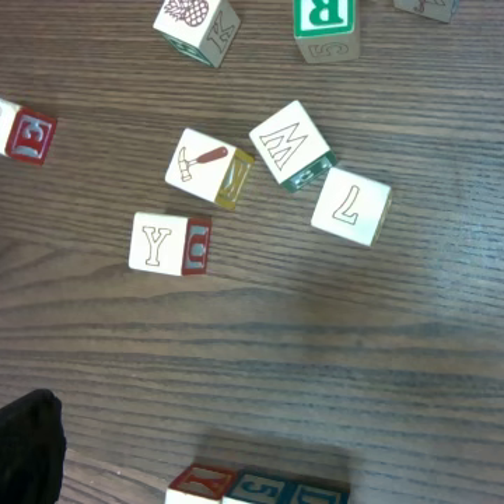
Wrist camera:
Q1. With pixel rows counted downward from the top edge, which has the smaller row number, the pale wooden cube @ (198, 23) or the red-lettered cube @ (205, 483)?
A1. the pale wooden cube

Q2. From the camera's view, which way would the pale wooden cube @ (198, 23) have to be slid to move it toward the gripper, right or left?
A2. right

Q3. Compared with the pale wooden cube @ (198, 23), does the red-lettered cube @ (205, 483) have more room between it and the photo's bottom edge?
A3. no

